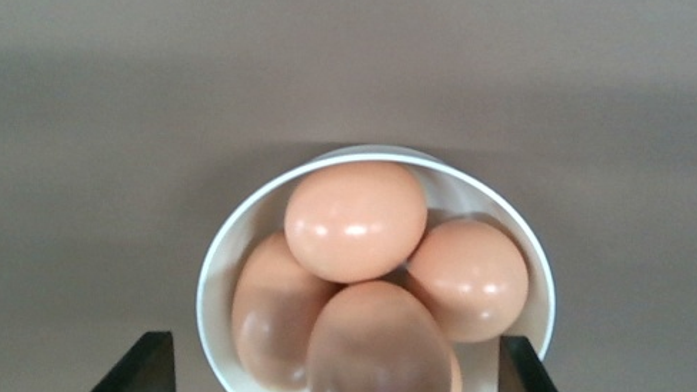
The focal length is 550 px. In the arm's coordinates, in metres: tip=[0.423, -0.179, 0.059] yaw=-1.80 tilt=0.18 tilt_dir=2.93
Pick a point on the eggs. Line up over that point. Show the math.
Eggs: pixel (374, 371)
Spot straight below the gripper: (341, 338)
Error right in the picture ~ 0.009 m
Error up in the picture ~ -0.005 m
Picture right, in the arm's axes = (cos(yaw), sin(yaw)) = (cos(-1.80), sin(-1.80)) = (-0.227, -0.974)
Picture up, in the arm's axes = (-sin(yaw), cos(yaw)) = (0.974, -0.227)
Move = error right * picture right + error up * picture up = 0.009 * (-0.227, -0.974) + (-0.005) * (0.974, -0.227) = (-0.007, -0.008) m
New position = tip + move = (0.423, -0.179) + (-0.007, -0.008) = (0.416, -0.187) m
Distance to move = sqrt((-0.007)**2 + (-0.008)**2) = 0.011 m
Already lined up (within 0.02 m)? 0.011 < 0.02, so yes
